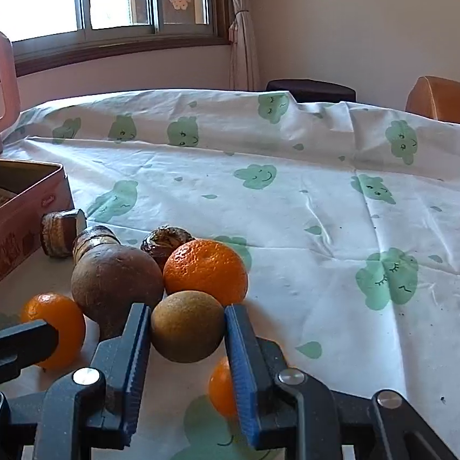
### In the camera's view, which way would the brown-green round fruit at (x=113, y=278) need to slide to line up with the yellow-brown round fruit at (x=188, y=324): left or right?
right

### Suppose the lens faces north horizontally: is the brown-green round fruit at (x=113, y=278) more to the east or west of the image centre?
west

